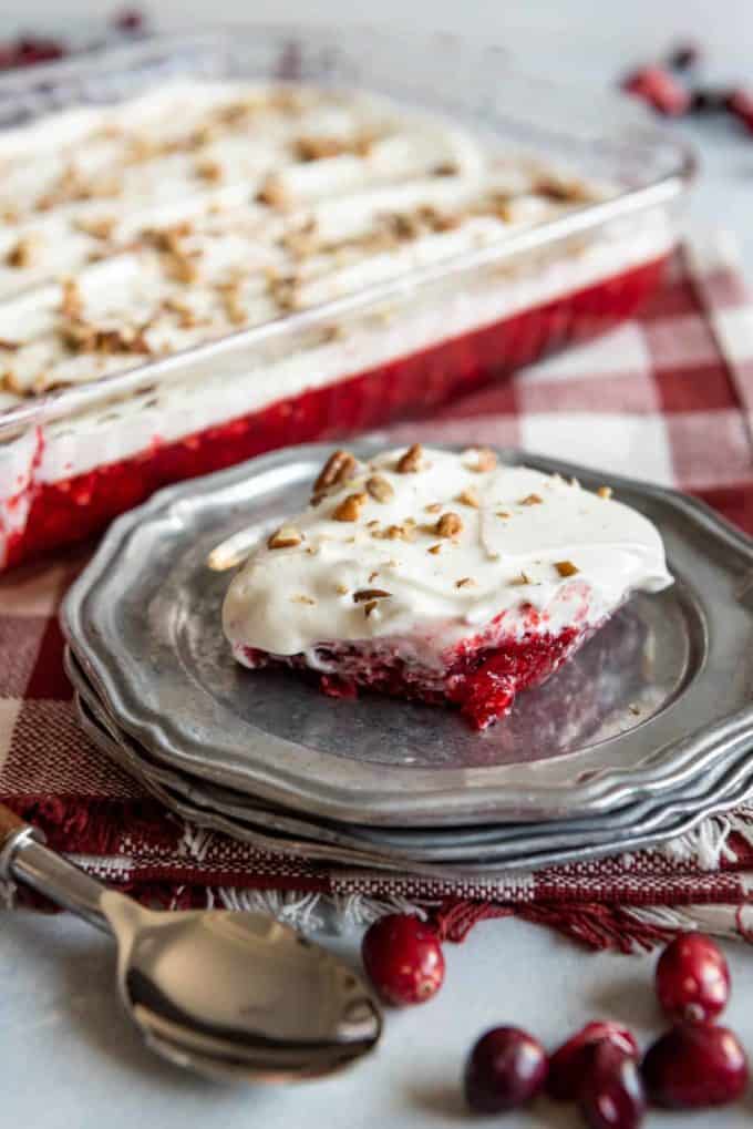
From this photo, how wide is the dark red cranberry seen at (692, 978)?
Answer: approx. 1.4 cm
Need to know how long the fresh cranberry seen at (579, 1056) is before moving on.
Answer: approx. 1.8 cm
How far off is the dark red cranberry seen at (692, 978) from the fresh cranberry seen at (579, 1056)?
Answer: approx. 2.9 cm
